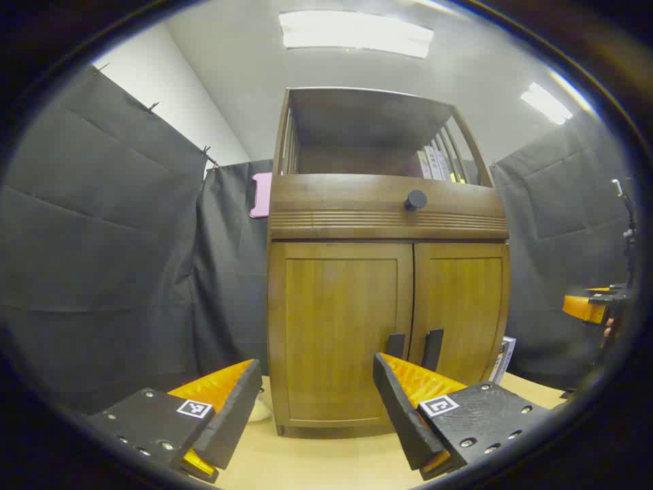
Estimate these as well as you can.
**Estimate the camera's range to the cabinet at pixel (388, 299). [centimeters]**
About 42.3 centimetres.

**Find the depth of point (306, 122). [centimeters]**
Around 84.4 centimetres.

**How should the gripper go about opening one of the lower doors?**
Grip the door's handle firmly and pull it slowly outward, letting it swing on its hinge.

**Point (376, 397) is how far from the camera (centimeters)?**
38.3 centimetres, roughly.

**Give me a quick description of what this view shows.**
A wrist-style fisheye view of a wooden cabinet with closed doors, a drawer and an open top compartment, with two gripper fingers in front and dark curtains around it.

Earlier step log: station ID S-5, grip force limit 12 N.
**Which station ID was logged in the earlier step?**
Station S-5

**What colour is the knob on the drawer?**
The drawer knob is black.

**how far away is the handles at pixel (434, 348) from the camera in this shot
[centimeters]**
I'd estimate 37.4 centimetres.

